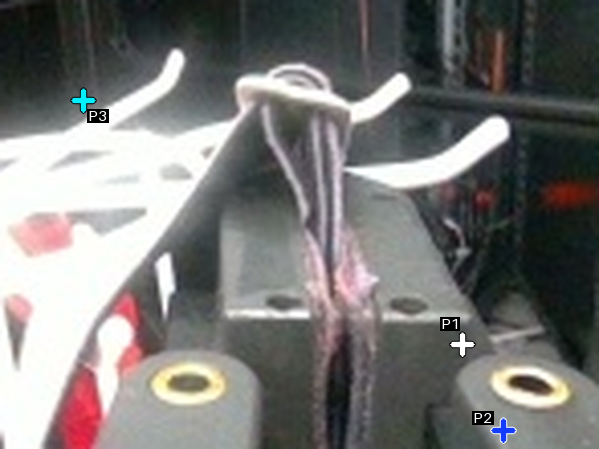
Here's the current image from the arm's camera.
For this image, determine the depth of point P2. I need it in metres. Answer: about 0.07 m
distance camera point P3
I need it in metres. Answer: about 1.49 m
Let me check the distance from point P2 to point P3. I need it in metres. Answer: about 1.49 m
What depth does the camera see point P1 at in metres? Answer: about 0.08 m
